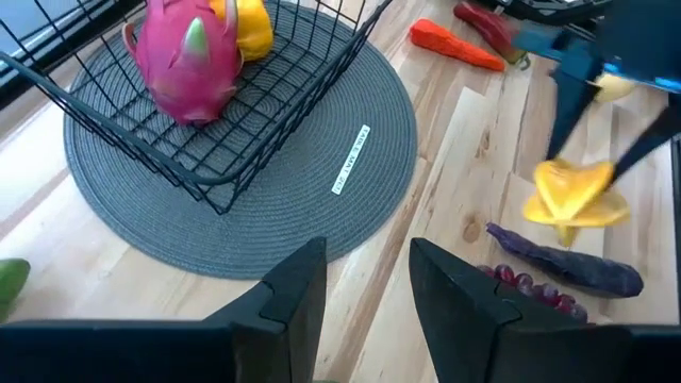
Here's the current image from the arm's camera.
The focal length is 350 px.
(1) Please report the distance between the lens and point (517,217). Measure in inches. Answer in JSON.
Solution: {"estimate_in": 15.2}
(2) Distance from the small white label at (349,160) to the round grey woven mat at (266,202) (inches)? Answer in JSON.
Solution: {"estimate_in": 4.0}
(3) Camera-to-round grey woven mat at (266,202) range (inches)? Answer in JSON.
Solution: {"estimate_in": 13.2}
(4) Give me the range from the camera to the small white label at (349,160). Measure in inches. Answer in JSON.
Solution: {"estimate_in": 14.7}
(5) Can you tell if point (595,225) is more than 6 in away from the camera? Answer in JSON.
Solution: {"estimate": true}
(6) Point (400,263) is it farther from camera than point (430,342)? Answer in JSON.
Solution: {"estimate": true}
